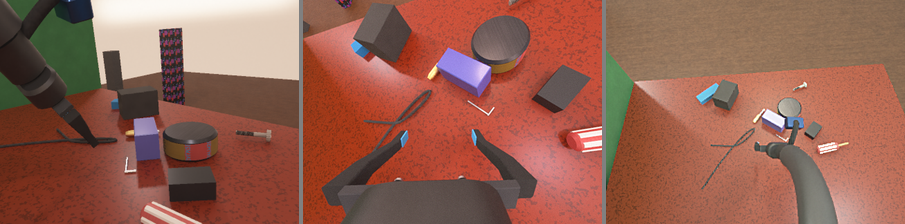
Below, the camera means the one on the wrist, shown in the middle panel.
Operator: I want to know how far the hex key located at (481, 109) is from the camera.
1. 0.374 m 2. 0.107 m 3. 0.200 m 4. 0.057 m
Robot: 3.
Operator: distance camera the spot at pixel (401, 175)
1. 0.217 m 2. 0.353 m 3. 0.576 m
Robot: 1.
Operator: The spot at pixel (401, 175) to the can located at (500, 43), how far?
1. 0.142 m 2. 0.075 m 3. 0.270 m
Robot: 3.
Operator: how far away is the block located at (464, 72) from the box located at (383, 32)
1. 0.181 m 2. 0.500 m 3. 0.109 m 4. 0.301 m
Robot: 1.
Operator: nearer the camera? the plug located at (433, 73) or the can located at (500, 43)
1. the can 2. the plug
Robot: 1.
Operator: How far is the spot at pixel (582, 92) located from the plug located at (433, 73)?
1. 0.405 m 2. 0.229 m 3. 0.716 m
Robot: 2.
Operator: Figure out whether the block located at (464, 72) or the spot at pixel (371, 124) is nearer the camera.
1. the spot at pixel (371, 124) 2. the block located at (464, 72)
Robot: 2.
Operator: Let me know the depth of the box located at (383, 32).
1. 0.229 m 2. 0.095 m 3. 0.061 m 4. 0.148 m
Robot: 1.
